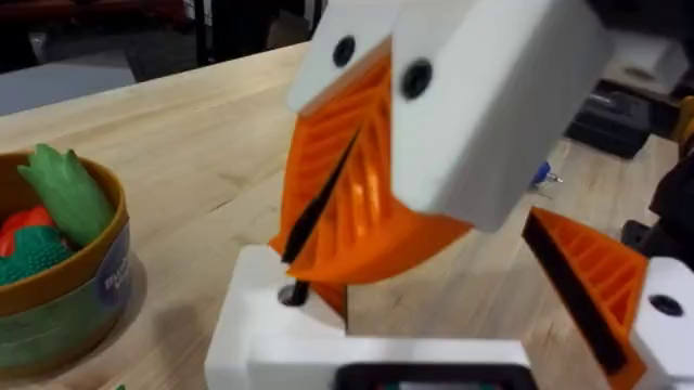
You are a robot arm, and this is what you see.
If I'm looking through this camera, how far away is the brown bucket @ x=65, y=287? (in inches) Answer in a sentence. The distance between the lens and the brown bucket @ x=65, y=287 is 9.0 in.
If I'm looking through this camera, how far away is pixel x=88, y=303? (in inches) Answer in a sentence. The distance between the lens and pixel x=88, y=303 is 9.9 in.
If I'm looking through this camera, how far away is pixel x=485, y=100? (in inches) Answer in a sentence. The distance between the lens and pixel x=485, y=100 is 3.9 in.
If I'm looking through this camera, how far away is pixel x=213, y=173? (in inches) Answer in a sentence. The distance between the lens and pixel x=213, y=173 is 18.7 in.
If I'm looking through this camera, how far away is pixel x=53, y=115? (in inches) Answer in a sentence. The distance between the lens and pixel x=53, y=115 is 20.7 in.
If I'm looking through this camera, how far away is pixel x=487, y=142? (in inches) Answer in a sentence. The distance between the lens and pixel x=487, y=142 is 4.1 in.
